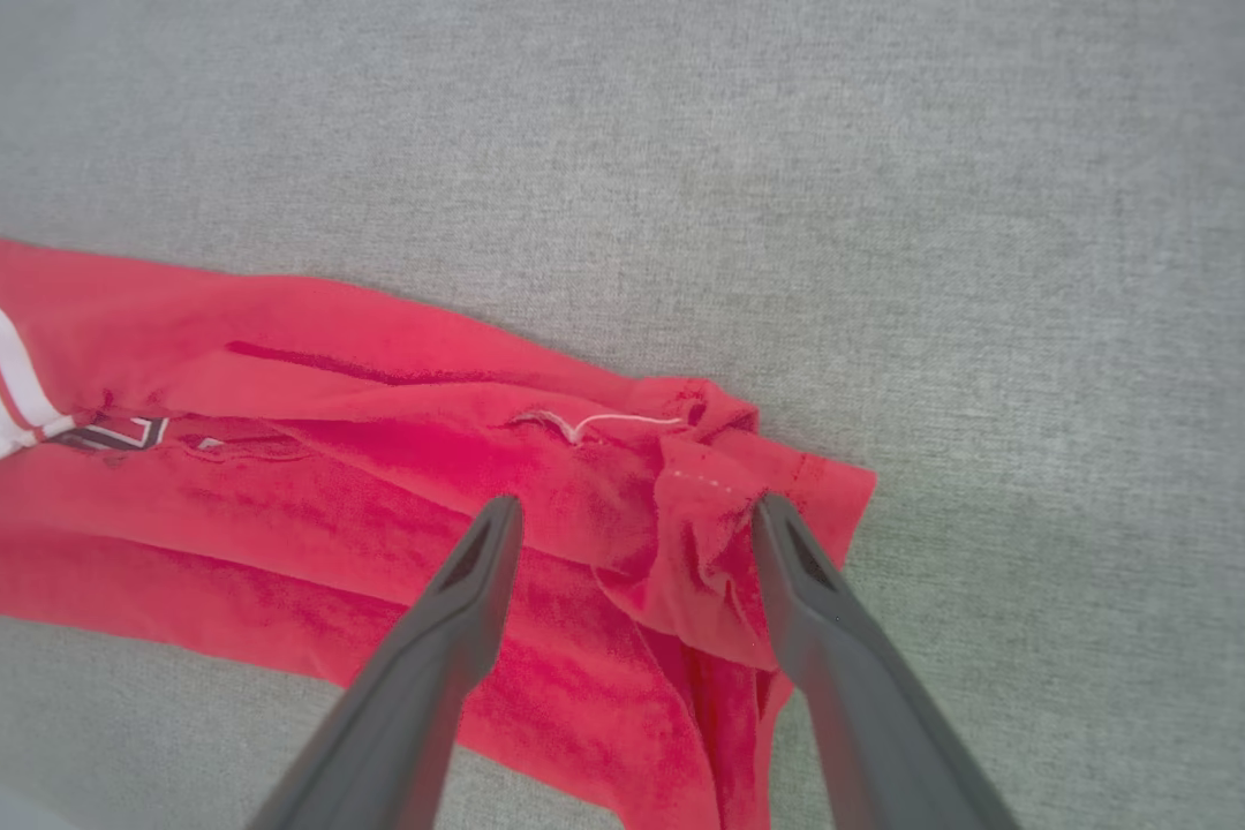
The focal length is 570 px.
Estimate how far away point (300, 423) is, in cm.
17.1
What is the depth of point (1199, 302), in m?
0.14
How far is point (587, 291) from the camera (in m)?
0.17
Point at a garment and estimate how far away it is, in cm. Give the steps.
Position in the image: (201, 451)
Edge pixels: (290, 671), (395, 299)
Span in pixels = sqrt((395 - 290)**2 + (671 - 299)**2) = 387 px
Physical span ~ 11.9 cm
Depth = focal length * physical span / span in pixels = 570 * 11.9 / 387 = 17.5 cm
